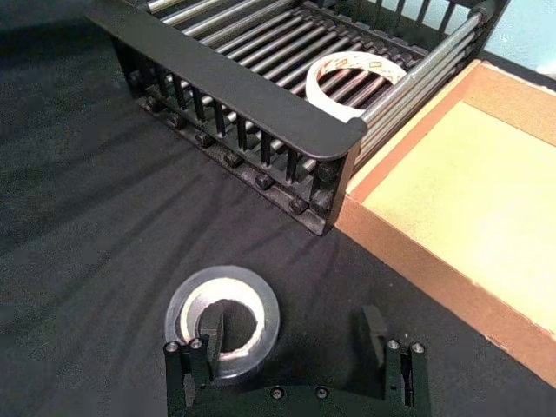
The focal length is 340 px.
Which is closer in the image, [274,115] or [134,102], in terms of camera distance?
[274,115]

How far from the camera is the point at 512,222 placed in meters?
0.244

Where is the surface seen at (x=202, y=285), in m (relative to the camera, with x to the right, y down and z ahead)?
(-0.042, 0.039, 0.186)

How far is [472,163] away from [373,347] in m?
0.193

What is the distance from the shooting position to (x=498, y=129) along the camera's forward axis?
30.0cm

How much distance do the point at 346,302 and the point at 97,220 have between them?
0.177m

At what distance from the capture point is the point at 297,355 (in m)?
0.190

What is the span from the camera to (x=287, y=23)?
14.65 inches

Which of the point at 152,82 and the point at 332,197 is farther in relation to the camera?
the point at 152,82

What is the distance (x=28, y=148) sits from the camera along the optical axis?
27.4cm

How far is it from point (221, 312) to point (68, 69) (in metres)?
0.307

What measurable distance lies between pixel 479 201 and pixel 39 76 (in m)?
0.410

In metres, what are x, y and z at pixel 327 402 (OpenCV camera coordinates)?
(0.016, 0.063, 0.113)

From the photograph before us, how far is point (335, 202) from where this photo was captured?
0.671 feet

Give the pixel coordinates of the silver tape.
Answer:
[223,317]

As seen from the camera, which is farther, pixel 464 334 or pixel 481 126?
pixel 481 126

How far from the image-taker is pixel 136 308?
0.665ft

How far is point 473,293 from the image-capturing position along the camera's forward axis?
0.182 meters
